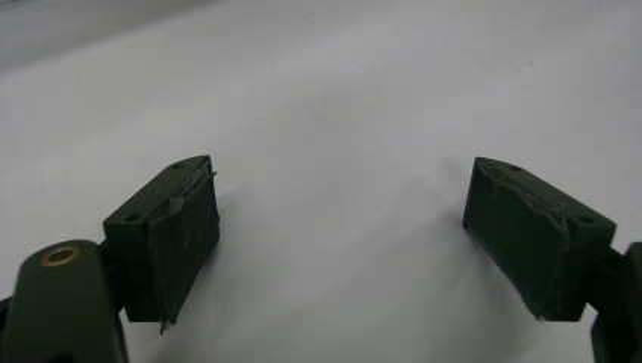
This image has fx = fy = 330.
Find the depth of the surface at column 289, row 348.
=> Maybe 0.090 m.
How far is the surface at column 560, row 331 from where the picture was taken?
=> Roughly 0.086 m.
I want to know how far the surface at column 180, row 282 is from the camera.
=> Roughly 0.070 m from the viewpoint.
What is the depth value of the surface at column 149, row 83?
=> It's 0.131 m away.
